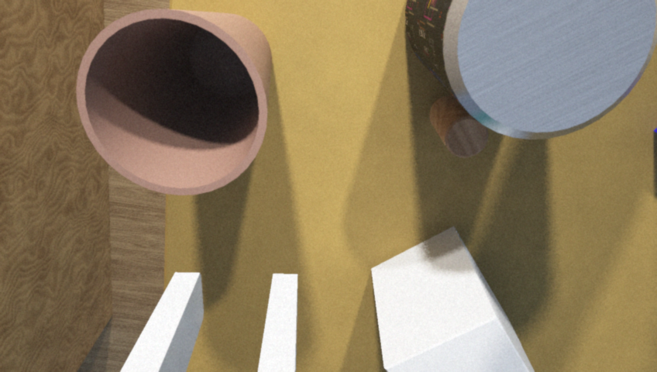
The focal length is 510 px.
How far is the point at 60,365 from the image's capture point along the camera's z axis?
1.023m

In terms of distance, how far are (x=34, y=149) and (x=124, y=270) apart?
497mm

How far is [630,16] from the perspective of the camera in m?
0.170

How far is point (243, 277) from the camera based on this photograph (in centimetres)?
34.1

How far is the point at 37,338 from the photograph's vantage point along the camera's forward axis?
2.998 feet

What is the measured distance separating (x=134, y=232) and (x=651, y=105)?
44.13 inches

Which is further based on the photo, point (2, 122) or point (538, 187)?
point (2, 122)

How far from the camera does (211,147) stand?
0.228m

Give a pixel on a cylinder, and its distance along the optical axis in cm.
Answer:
[458,128], 25.2 cm

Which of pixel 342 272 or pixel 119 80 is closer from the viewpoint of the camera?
pixel 119 80

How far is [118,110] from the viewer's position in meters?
0.206

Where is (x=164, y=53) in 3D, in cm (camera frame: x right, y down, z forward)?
(-7.8, -6.3, 24.4)

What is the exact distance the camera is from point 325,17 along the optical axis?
27.6 centimetres

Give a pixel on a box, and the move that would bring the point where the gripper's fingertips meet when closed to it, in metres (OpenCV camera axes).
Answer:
(442, 313), offset (0.085, 0.034, 0.113)

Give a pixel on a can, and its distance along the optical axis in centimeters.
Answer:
(534, 58), 17.6 centimeters

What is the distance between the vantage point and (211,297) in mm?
348

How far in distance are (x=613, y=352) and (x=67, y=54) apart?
902mm

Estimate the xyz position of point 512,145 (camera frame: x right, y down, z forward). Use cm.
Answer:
(10.9, -2.4, 30.4)

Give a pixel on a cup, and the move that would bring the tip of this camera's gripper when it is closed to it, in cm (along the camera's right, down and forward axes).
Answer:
(177, 98), offset (-4.9, -7.5, 10.5)

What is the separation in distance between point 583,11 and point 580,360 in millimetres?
286
